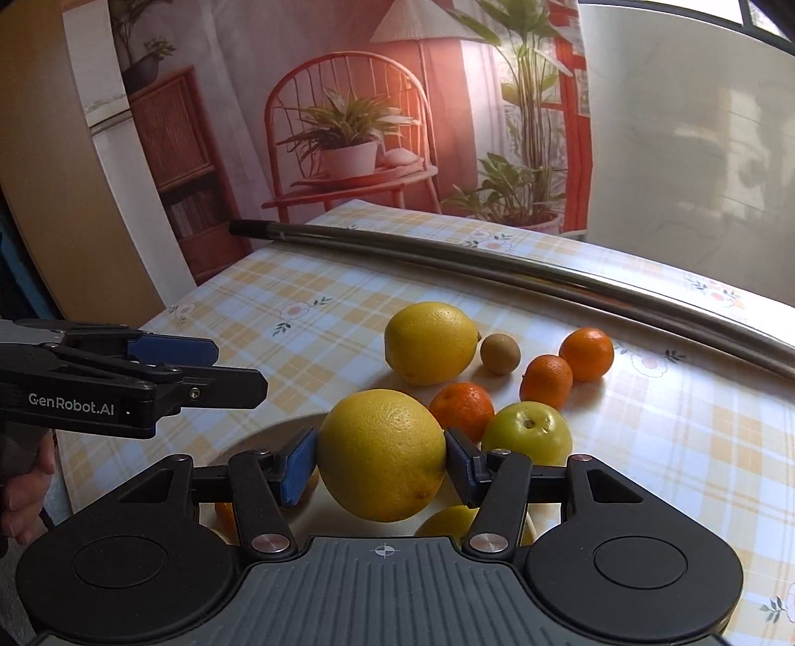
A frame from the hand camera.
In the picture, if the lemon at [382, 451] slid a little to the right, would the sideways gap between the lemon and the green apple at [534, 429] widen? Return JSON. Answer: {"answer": "no"}
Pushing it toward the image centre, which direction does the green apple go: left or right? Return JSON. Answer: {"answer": "left"}
